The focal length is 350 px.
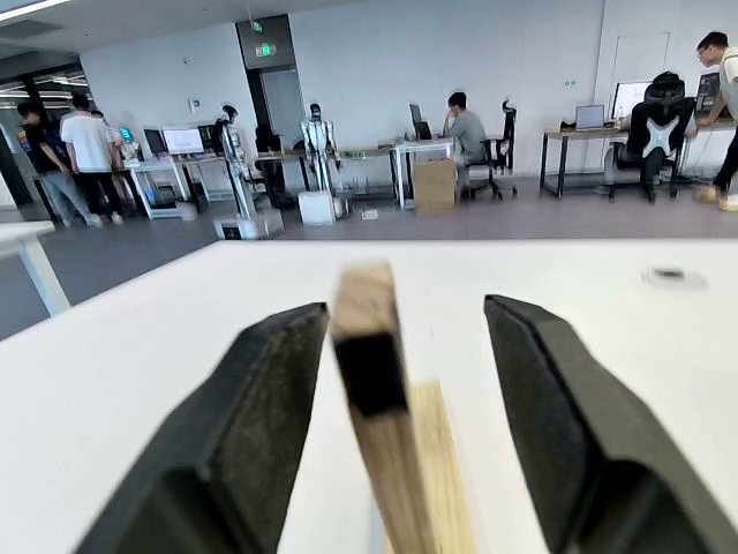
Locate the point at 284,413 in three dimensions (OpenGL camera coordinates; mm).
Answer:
(-21, -24, -70)

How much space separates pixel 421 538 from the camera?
0.114 m

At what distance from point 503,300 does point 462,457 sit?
0.153m

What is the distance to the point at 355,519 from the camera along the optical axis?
180 millimetres

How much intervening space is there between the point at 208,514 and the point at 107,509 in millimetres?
13

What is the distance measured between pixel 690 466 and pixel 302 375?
0.070 m

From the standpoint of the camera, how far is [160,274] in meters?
0.552

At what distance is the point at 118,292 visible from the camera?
49.2 centimetres

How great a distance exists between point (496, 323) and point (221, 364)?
63 mm

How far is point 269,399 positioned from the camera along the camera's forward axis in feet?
0.212

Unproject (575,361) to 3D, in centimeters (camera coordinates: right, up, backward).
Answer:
(3.3, -1.2, -6.2)

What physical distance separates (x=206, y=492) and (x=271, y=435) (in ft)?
0.053

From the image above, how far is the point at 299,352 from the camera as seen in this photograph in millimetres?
80

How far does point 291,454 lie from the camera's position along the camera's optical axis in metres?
0.073

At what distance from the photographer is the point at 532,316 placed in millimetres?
74

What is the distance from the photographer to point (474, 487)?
0.630 ft

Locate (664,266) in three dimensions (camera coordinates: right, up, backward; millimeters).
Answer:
(325, 34, -415)

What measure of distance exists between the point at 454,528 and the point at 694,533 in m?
0.147
